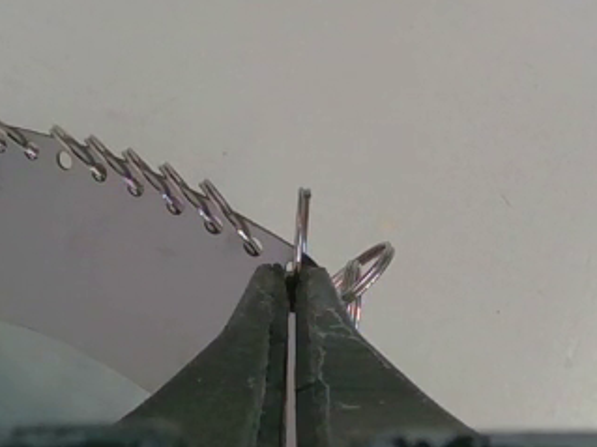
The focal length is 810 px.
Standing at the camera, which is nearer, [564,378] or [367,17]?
[564,378]

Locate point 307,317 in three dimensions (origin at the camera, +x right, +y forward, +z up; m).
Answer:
(0.001, 0.116, -0.013)

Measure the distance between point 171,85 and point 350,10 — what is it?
69 millimetres

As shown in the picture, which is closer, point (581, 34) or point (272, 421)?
point (272, 421)

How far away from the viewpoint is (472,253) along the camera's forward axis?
262mm

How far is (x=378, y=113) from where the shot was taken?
0.273 metres

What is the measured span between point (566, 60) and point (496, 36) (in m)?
0.026

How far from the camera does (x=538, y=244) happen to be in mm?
263

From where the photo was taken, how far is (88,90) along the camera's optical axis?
27.0 cm

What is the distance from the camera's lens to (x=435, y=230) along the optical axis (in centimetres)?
26.3

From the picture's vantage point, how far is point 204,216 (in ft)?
0.555

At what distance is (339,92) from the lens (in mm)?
274

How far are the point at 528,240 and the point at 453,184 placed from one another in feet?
0.099

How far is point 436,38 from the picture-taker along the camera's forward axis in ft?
0.924

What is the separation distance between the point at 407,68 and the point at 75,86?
4.45 inches

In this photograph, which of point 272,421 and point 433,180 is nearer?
point 272,421

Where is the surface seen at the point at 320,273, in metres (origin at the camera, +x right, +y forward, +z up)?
(0.004, 0.140, -0.009)

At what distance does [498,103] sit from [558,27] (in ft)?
0.128

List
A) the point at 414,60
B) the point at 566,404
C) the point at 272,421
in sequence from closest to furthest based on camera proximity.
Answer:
the point at 272,421 → the point at 566,404 → the point at 414,60

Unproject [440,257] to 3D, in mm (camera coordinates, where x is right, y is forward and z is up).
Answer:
(46, 261, -11)

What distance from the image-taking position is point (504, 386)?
0.822ft

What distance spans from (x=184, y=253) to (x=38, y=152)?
0.133 ft

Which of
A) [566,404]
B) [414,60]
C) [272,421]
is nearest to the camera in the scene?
[272,421]
